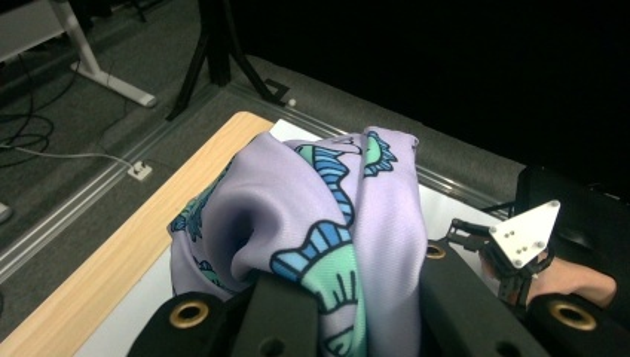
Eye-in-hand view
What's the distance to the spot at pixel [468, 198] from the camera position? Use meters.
1.47 meters
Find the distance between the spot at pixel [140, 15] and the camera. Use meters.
2.01 meters
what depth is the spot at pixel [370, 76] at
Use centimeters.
138 centimeters
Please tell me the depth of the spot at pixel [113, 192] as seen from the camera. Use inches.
50 inches
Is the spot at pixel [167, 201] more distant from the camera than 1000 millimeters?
no
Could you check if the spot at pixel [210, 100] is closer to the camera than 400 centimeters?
yes
